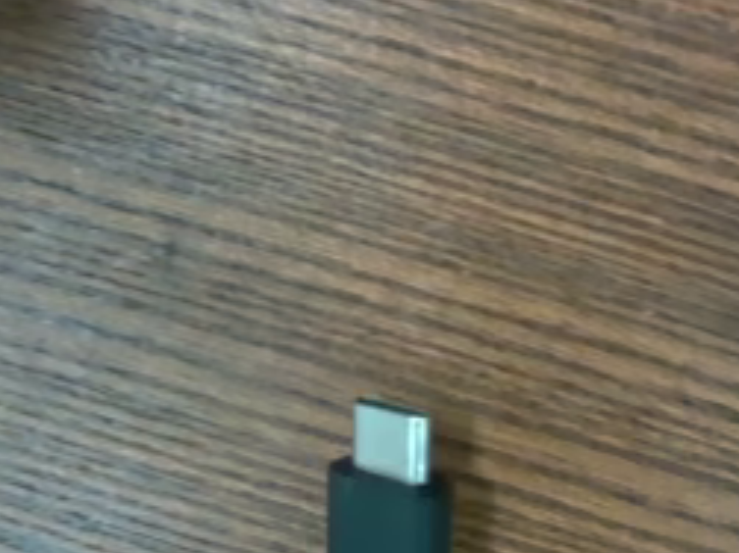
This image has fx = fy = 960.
**depth from camera for the charger seen at (387, 545)
1. 14.7 cm
2. 8.8 cm**
2. 8.8 cm

**Checking: how far is the point at (454, 430) from my camera right now?
1. 4.9 cm
2. 9.1 cm**
2. 9.1 cm

**Taking depth into account, what's the distance between the point at (54, 392) and the charger seen at (387, 545)?
1. 2.4 cm
2. 1.6 cm
3. 5.5 cm
4. 3.7 cm**
4. 3.7 cm

**What distance is the point at (440, 248) from the camera at?
1. 8.9 cm
2. 4.2 cm**
1. 8.9 cm

**Estimate, in the real 3D scene, the distance from the point at (407, 19) to the point at (443, 116).**
0.9 cm

**What distance separates the point at (98, 339) from the camera?
1. 45.4 cm
2. 20.7 cm
3. 4.3 cm
4. 9.4 cm**
4. 9.4 cm

